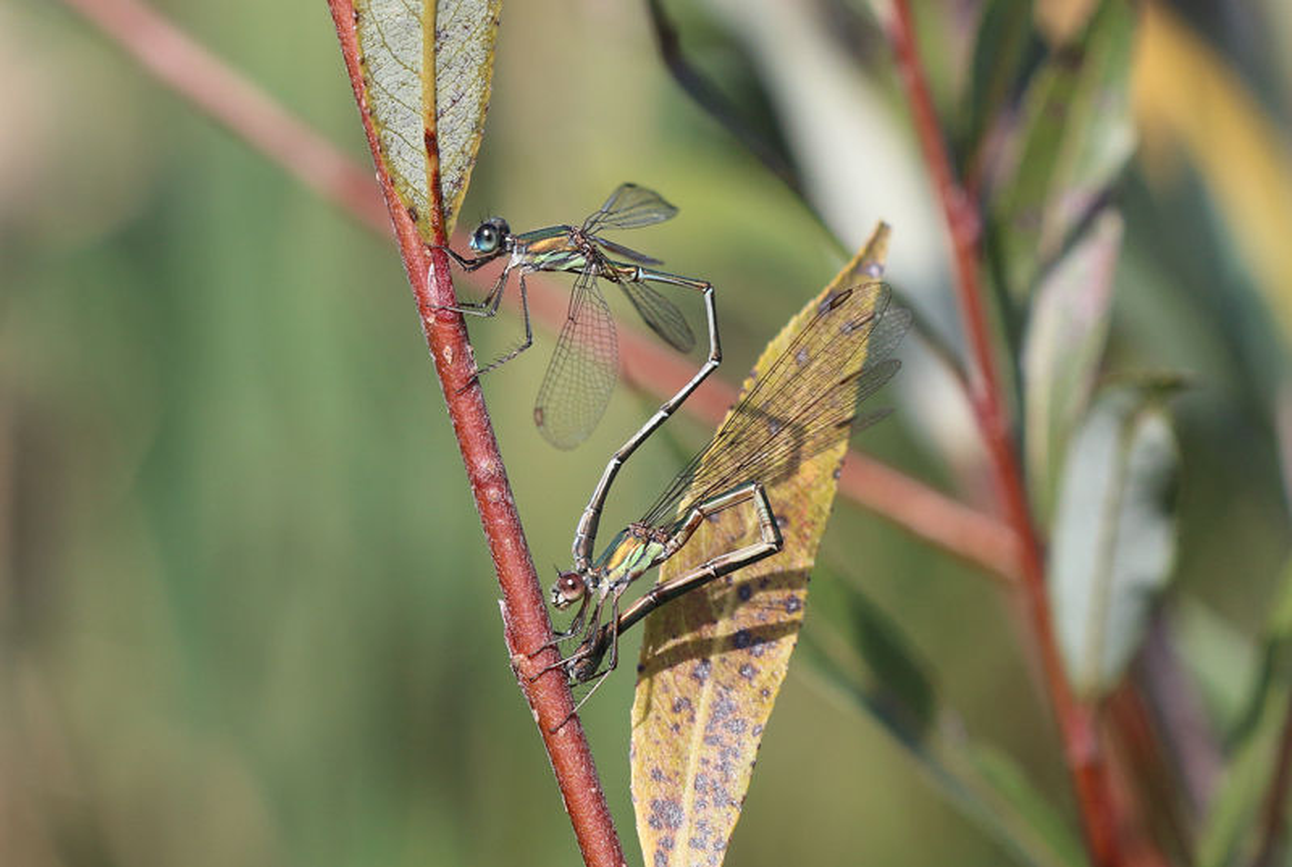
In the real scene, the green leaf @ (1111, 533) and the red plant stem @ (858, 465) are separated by 3cm, point to point.
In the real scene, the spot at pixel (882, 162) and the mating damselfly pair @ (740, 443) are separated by 7cm, point to point.
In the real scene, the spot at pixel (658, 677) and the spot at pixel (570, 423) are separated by 5cm, point to point.
